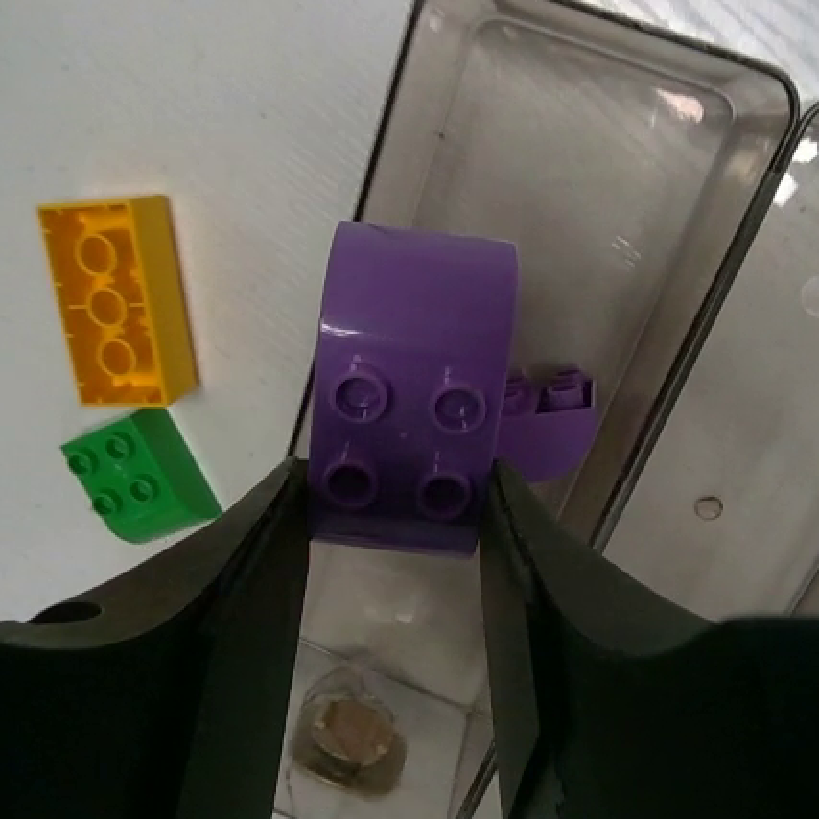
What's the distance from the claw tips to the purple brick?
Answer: 2.3 cm
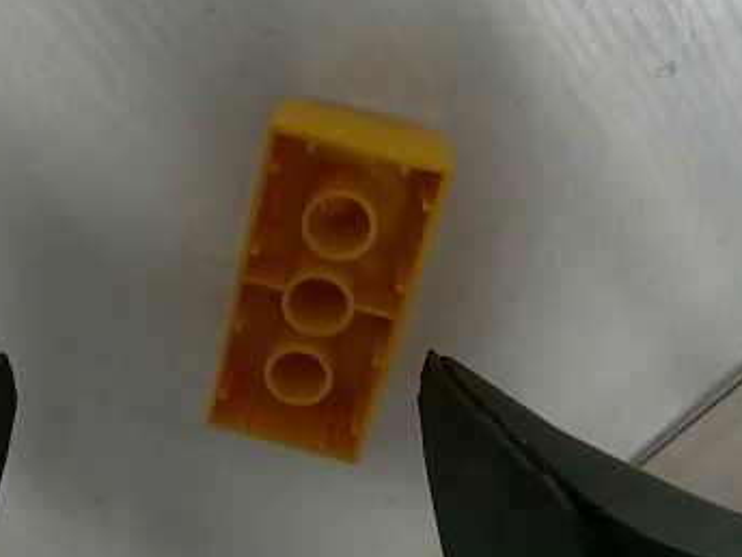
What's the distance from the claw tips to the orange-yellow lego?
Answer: 2.6 cm
